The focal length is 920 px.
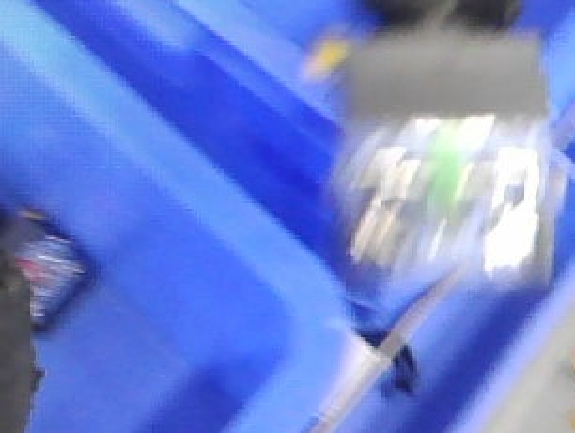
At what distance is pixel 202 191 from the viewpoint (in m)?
0.276

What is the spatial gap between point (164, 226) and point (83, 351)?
0.420ft

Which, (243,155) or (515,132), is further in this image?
(243,155)

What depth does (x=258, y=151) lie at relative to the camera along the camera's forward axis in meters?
0.367

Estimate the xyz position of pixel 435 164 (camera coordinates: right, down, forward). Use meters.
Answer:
(0.028, -0.010, 0.175)

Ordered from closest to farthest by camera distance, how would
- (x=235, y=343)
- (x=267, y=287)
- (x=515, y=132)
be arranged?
(x=515, y=132) → (x=267, y=287) → (x=235, y=343)

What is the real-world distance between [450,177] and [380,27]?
0.037 meters

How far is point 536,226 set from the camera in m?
0.186

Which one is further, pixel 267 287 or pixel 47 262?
pixel 47 262

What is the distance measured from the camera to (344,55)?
17.5 cm

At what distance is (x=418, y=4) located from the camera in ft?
0.578

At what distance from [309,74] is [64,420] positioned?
7.40 inches

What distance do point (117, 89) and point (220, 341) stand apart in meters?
0.114

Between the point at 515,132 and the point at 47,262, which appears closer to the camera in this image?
the point at 515,132

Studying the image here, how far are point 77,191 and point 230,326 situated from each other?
78mm

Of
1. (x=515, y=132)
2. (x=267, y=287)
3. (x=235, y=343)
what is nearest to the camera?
(x=515, y=132)

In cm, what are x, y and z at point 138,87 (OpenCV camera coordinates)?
(-6.3, -5.4, 38.8)

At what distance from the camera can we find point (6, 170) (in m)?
0.408

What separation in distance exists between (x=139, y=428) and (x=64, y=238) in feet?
0.278

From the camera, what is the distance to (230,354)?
0.359 m

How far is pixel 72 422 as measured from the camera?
40.2cm

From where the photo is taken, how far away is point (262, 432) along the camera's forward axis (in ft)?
0.827

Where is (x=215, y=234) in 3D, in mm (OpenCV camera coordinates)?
(-21, 5, 275)
